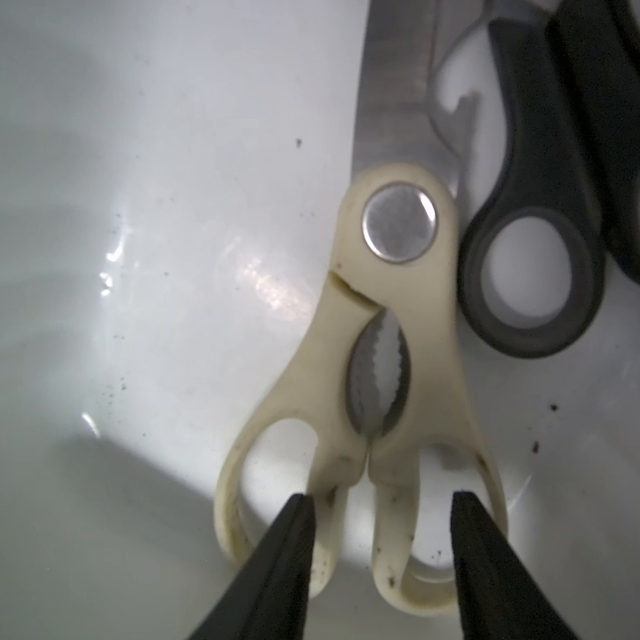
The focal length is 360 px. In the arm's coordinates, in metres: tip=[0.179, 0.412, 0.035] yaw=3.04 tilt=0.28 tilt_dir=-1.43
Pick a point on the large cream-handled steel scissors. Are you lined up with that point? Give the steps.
Large cream-handled steel scissors: at (437, 362)
Where the gripper would land: (382, 508)
Error right in the image ≈ 0.013 m
Error up in the image ≈ 0.042 m
Image right, in the arm's axes = (cos(yaw), sin(yaw)) = (cos(3.04), sin(3.04)) = (-0.995, 0.101)
Image up, in the arm's axes = (-sin(yaw), cos(yaw)) = (-0.101, -0.995)
Move = error right · image right + error up · image up = 0.013 · (-0.995, 0.101) + 0.042 · (-0.101, -0.995) = (-0.017, -0.040) m
Target = tip + move = (0.179, 0.412) + (-0.017, -0.040) = (0.162, 0.372) m
Distance to move = √((-0.017)² + (-0.040)²) = 0.043 m
Lined up (within 0.02 m)? 0.043 ≥ 0.02, so no
